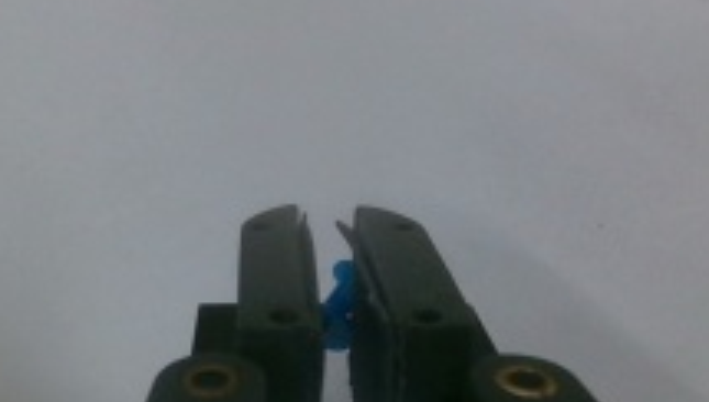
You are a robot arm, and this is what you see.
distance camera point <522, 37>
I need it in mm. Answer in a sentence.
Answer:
Point <522, 37> sits 166mm from the camera.
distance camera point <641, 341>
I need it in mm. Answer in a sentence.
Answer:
Point <641, 341> sits 125mm from the camera.
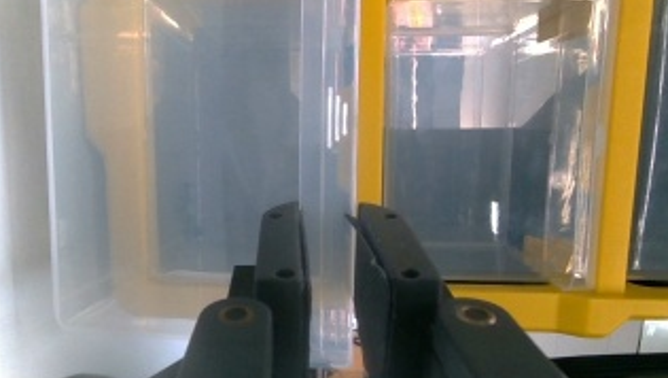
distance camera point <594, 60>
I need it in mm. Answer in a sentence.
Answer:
Point <594, 60> sits 182mm from the camera.
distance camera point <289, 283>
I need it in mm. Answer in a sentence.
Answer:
Point <289, 283> sits 75mm from the camera.
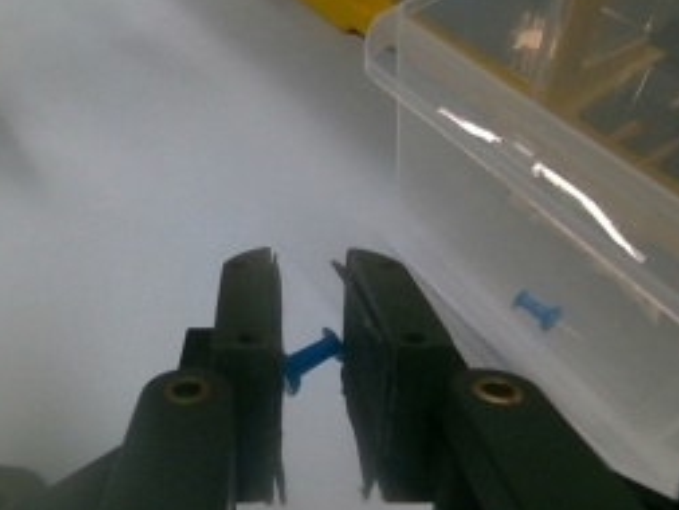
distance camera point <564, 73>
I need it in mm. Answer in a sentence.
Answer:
Point <564, 73> sits 220mm from the camera.
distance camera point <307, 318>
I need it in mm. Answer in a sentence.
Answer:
Point <307, 318> sits 224mm from the camera.
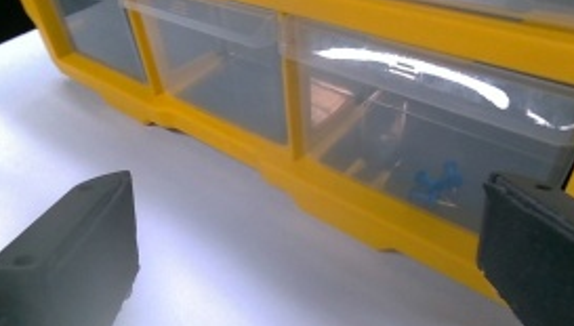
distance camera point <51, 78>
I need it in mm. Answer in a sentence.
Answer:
Point <51, 78> sits 386mm from the camera.
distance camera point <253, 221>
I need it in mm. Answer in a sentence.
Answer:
Point <253, 221> sits 245mm from the camera.
